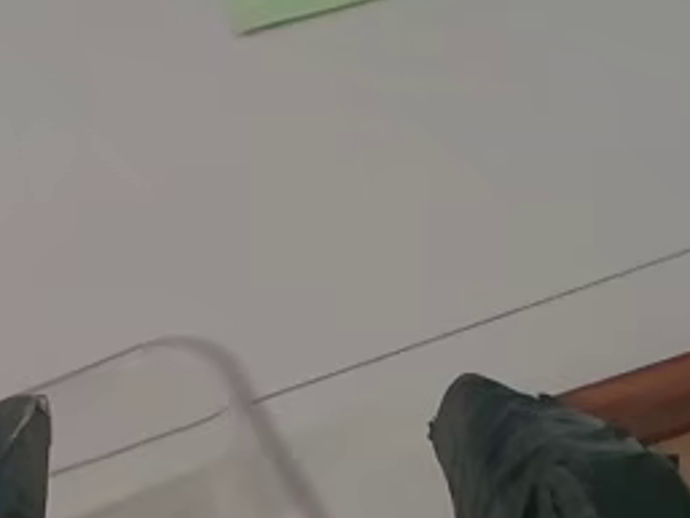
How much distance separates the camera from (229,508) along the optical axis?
224 mm

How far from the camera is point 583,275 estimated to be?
0.905 ft

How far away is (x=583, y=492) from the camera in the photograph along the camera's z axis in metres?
0.074

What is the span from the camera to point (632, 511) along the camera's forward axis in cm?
7.3

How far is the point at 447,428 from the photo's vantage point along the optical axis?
4.25 inches

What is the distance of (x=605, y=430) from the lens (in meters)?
0.086

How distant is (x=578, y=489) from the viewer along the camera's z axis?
0.246 ft

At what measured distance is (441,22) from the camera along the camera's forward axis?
1.346ft

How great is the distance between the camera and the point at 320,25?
42.3 centimetres
